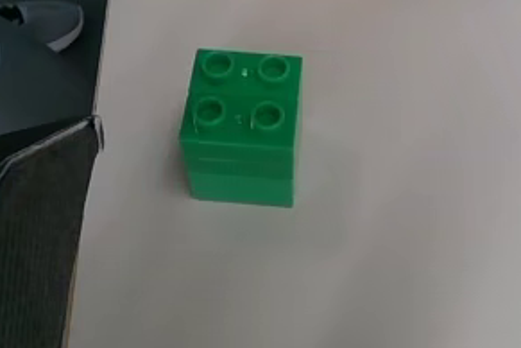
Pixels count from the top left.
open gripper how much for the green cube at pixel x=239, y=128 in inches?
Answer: 1.2
